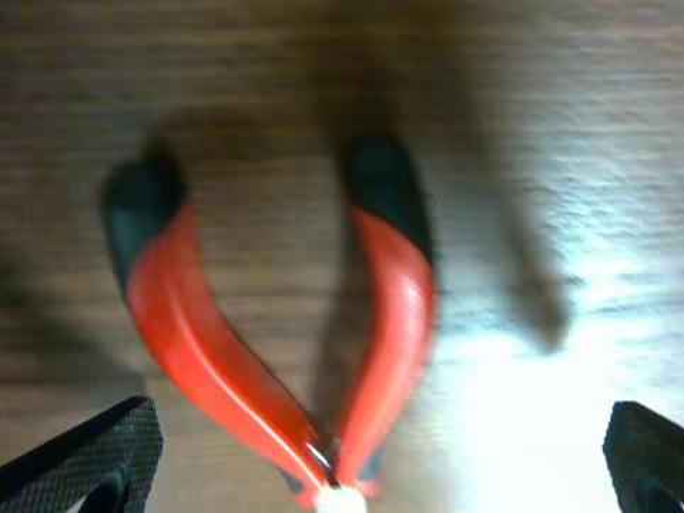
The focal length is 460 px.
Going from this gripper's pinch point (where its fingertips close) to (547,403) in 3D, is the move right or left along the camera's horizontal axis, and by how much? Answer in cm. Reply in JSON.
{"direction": "right", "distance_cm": 4.3}

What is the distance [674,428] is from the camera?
0.074 metres

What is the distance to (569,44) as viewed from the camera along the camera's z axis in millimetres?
68

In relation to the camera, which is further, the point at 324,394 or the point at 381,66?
the point at 324,394

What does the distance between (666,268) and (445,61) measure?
6.5 cm

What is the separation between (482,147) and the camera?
7.6 centimetres

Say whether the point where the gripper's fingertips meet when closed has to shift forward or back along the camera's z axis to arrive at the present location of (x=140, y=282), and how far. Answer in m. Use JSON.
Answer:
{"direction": "back", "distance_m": 0.021}

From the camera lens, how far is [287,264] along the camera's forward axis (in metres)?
0.087

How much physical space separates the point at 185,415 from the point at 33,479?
0.043 meters

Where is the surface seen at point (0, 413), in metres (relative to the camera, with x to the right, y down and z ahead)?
(-0.073, 0.034, 0.105)

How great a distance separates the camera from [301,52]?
6.8 centimetres

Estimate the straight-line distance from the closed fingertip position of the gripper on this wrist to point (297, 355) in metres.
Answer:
0.023

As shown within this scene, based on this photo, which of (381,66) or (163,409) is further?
(163,409)

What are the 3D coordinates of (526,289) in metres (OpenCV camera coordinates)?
(0.038, 0.007, 0.092)

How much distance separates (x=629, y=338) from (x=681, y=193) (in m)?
0.037

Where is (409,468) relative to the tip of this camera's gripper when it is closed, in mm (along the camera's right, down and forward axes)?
(10, 22, 28)

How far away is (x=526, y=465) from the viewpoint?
125mm

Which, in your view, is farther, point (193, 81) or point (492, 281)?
point (492, 281)

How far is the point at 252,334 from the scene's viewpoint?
3.76 inches

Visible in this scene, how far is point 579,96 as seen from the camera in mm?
72

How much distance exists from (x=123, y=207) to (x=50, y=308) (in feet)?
0.114

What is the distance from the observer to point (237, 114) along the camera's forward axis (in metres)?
0.072

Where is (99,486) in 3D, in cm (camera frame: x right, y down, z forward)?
(-4.1, 3.9, 8.1)

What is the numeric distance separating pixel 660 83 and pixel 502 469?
0.104 metres

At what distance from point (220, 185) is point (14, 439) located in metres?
0.081
